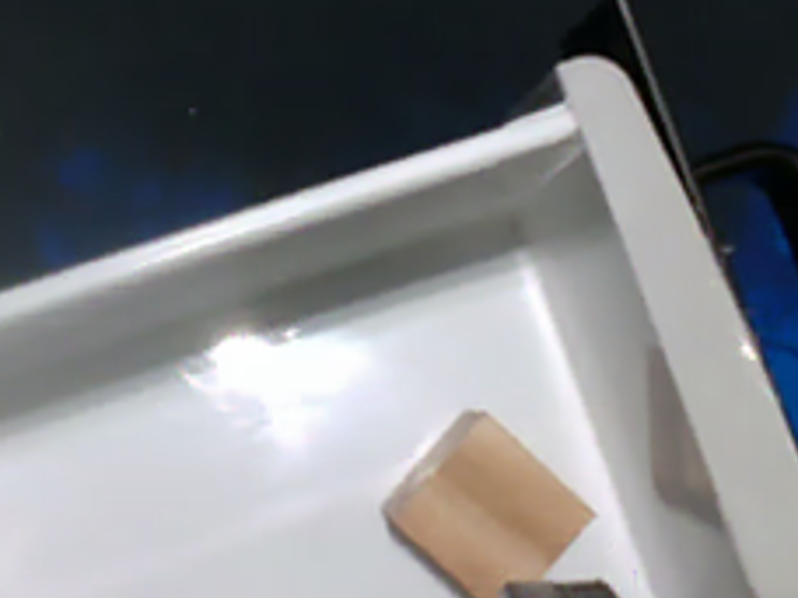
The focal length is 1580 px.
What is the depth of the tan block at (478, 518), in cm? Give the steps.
Actual size ≈ 3.0 cm
Endpoints: (432, 569), (534, 459)
Size in the image = √((534 - 432)² + (569 - 459)²) = 150 px
Depth = focal length × actual size / size in the image = 1580 × 3.0 / 150 = 31.6 cm
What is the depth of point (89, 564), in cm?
34.1
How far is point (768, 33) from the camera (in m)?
0.457
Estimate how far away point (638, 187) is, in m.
0.266
